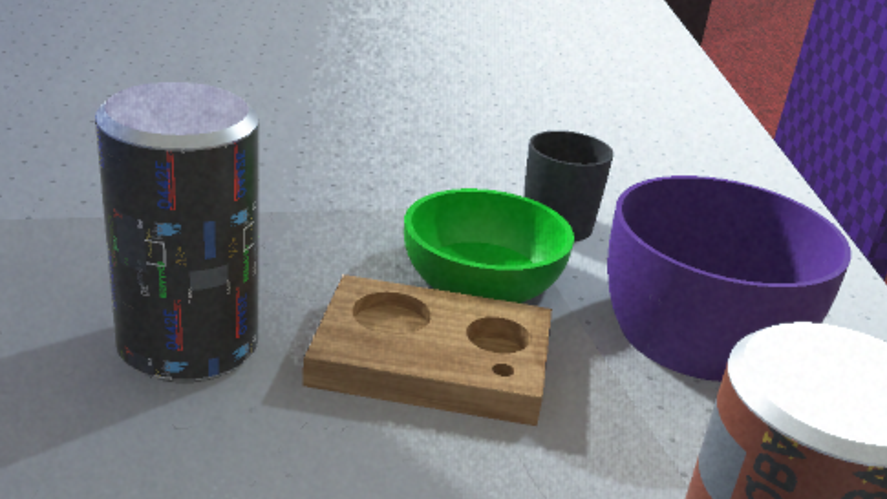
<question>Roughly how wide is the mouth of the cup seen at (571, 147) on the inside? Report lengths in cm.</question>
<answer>4.8</answer>
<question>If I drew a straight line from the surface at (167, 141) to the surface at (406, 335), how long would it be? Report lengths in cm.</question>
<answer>14.9</answer>
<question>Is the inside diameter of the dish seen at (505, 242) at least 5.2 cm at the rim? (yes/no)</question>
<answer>Yes.</answer>
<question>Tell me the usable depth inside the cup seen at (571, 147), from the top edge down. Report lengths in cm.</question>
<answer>4.9</answer>
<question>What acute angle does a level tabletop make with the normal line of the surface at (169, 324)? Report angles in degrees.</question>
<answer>0</answer>
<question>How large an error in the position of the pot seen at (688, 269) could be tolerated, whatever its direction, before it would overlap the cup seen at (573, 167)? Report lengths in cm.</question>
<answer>4.7</answer>
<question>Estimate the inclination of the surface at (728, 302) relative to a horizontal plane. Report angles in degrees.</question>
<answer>88</answer>
